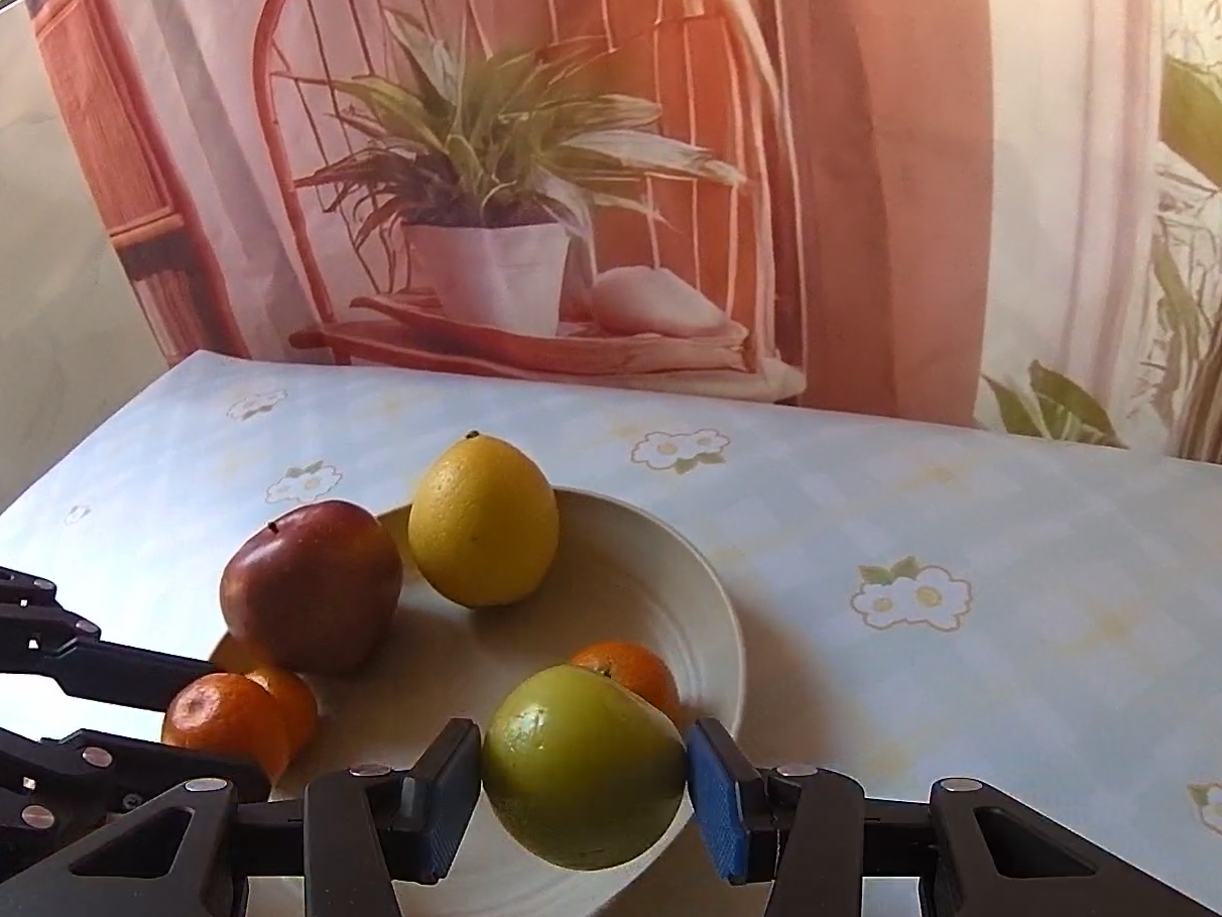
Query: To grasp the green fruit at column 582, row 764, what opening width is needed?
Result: about 3.9 centimetres
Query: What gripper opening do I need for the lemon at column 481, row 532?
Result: about 5.6 centimetres
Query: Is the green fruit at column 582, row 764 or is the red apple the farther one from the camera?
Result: the red apple
